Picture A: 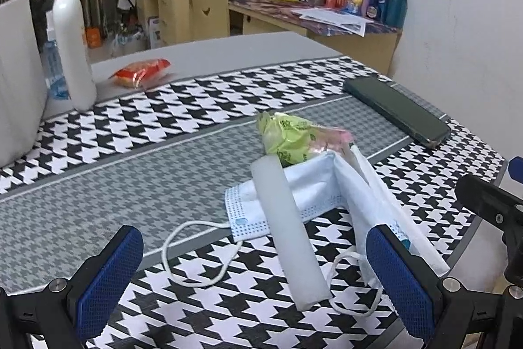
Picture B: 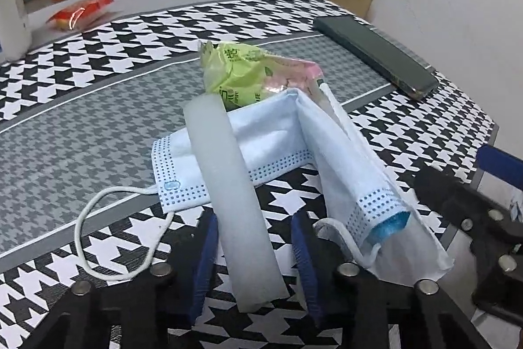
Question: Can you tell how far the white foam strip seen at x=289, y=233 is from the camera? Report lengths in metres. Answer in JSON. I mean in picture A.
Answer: {"answer_m": 0.169}

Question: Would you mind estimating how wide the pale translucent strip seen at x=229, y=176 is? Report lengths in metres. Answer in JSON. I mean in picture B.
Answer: {"answer_m": 0.021}

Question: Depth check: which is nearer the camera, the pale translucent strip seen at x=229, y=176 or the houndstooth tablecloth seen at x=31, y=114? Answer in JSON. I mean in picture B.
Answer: {"answer": "pale translucent strip"}

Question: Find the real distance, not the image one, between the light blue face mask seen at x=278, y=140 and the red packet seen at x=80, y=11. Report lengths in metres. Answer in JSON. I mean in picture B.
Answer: {"answer_m": 0.272}

